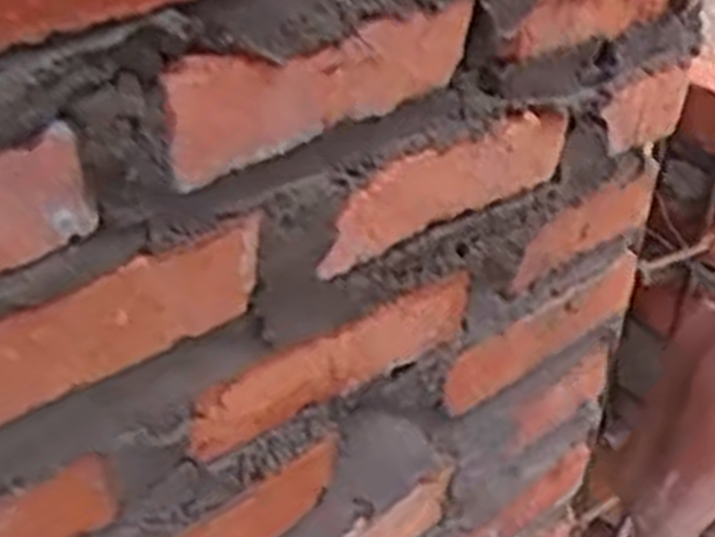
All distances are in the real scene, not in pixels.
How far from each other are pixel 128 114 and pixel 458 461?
0.324m

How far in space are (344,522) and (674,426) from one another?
10.15 inches

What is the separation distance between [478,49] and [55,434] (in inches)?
8.75

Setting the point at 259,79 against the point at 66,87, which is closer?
the point at 66,87

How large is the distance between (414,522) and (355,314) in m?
0.167

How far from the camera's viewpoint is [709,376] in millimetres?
327

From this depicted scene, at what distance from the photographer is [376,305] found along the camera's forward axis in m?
0.500

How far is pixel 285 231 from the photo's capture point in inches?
17.22

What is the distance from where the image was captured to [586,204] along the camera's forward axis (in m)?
0.588

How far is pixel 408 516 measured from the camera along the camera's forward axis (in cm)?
60.5

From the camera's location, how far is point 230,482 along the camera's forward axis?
0.486 m

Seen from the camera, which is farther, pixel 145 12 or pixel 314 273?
pixel 314 273

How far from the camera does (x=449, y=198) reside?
501 mm

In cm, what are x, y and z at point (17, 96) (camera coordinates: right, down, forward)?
(-9.5, -4.8, 32.6)

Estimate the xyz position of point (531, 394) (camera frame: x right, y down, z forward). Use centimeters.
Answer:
(9.5, 6.8, 64.0)

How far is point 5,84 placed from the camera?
0.322 m

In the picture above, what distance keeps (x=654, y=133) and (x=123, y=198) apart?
31.6 centimetres

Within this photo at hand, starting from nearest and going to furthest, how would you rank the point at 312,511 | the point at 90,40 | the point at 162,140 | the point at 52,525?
the point at 90,40
the point at 162,140
the point at 52,525
the point at 312,511

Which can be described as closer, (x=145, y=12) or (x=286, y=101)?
(x=145, y=12)

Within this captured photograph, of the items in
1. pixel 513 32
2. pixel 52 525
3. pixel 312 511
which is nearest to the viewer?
pixel 52 525

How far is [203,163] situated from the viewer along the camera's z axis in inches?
15.40

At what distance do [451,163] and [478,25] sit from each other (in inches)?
2.41

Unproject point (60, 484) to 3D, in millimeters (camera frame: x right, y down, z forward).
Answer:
(-103, 75, 414)
